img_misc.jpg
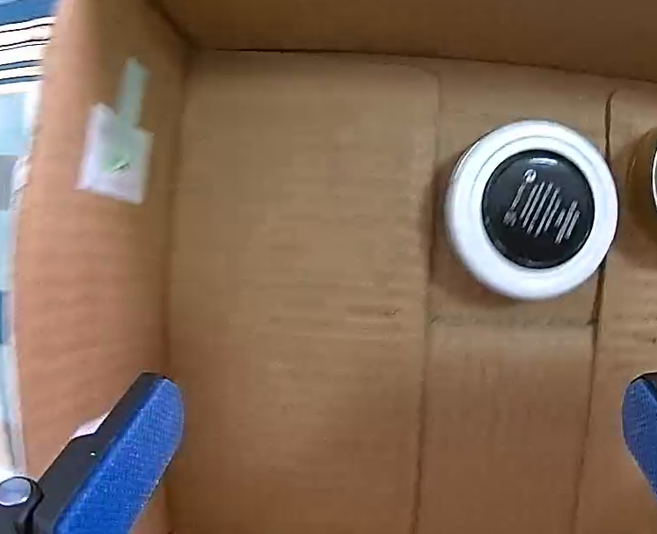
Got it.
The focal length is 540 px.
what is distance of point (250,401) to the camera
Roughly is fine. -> 10 in
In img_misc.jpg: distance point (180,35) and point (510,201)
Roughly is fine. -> 7 in
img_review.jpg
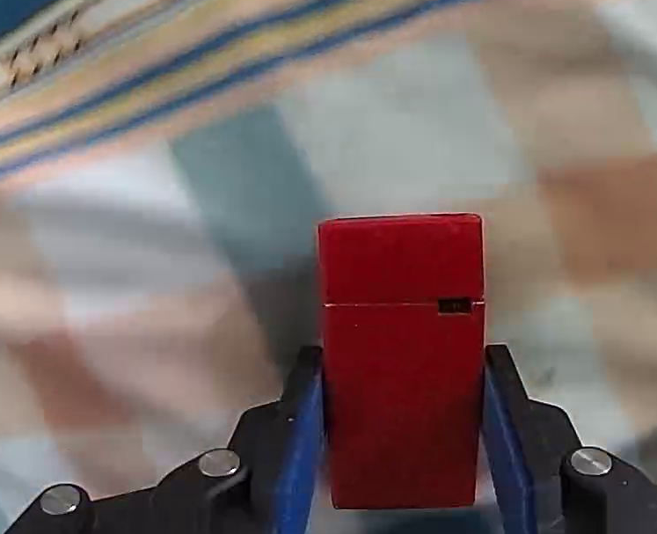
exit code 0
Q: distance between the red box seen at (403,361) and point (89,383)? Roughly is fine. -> 3 in
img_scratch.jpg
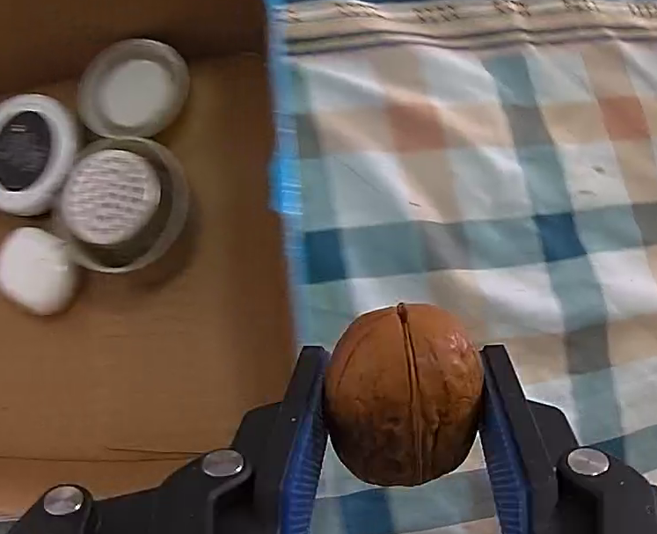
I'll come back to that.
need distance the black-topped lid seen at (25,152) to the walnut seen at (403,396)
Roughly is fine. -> 10 in
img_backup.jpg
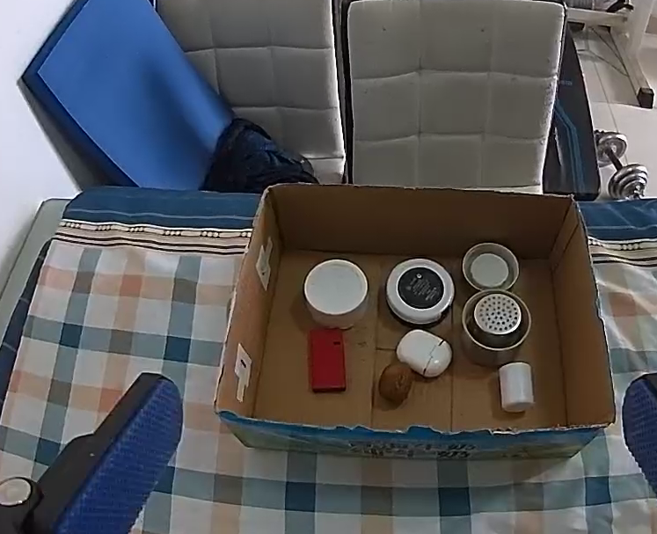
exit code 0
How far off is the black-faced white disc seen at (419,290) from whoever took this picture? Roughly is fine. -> 21 in
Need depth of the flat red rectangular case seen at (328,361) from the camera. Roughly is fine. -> 21 in
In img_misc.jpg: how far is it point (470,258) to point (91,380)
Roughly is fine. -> 6 in
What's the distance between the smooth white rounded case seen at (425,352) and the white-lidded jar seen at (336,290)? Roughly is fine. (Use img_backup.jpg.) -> 4 in
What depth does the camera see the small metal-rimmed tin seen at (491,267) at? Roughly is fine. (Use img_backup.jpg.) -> 22 in
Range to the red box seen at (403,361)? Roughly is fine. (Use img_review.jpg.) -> 4 in
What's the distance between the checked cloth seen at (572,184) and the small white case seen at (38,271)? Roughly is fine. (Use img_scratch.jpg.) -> 12 in
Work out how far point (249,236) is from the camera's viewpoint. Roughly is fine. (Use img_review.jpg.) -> 4 in
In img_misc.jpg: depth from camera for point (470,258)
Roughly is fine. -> 8 in
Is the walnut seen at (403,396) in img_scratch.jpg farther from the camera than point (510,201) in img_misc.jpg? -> Nope
